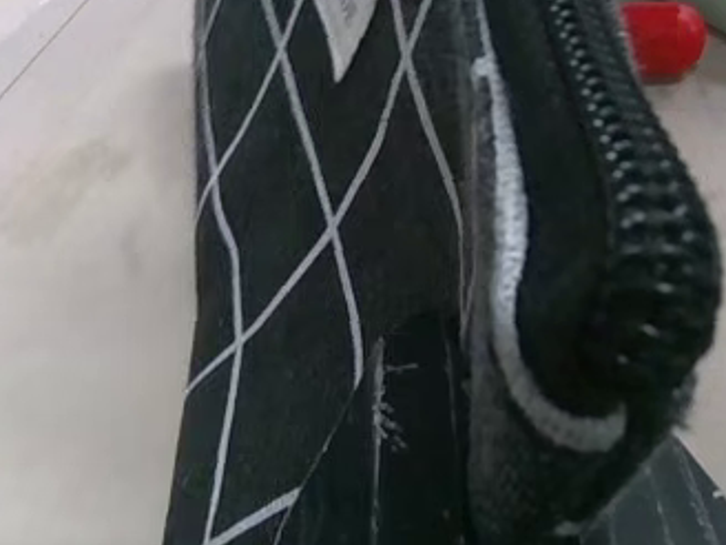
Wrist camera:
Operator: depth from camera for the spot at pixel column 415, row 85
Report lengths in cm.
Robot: 11 cm
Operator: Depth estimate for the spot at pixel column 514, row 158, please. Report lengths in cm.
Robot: 6 cm
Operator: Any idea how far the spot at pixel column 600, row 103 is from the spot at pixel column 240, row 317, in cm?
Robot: 11 cm
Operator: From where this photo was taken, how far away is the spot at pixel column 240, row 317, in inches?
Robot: 6 in
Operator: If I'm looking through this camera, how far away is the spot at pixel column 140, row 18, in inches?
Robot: 12 in
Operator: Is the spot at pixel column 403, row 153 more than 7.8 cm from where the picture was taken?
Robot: Yes
